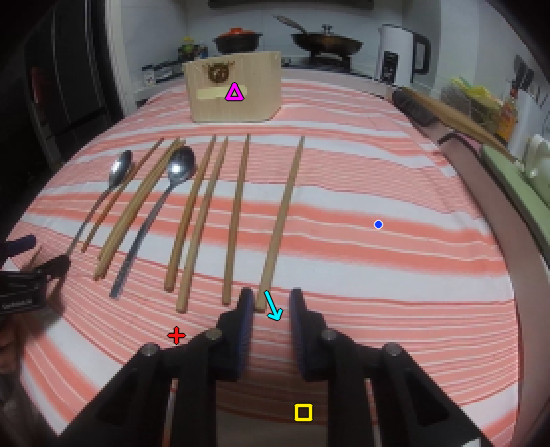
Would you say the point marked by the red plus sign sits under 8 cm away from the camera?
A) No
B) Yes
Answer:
A
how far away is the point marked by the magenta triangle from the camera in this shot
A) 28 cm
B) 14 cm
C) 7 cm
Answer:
A
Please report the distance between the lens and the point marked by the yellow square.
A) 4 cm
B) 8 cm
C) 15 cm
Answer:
B
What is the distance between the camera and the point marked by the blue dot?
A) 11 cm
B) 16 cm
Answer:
B
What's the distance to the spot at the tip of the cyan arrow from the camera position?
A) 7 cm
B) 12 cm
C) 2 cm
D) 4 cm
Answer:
B
